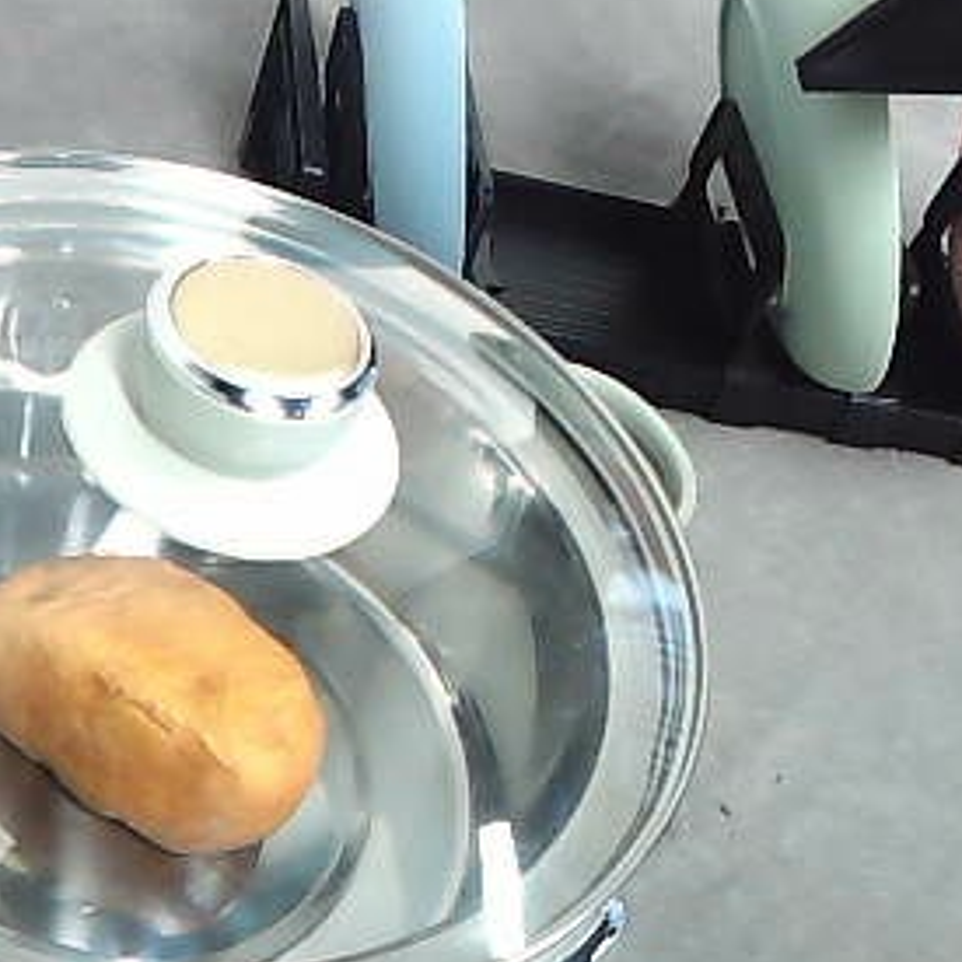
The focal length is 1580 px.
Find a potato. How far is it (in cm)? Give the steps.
Location: (124, 673)
Edges: (11, 579), (291, 812)
Size in the image = √((291 − 11)² + (812 − 579)²) = 364 px
Real size ≈ 8.9 cm
Depth = focal length × real size ÷ size in the image = 1580 × 8.9 ÷ 364 = 38.6 cm
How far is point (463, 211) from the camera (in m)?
0.541
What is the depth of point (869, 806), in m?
0.558
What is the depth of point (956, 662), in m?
0.618
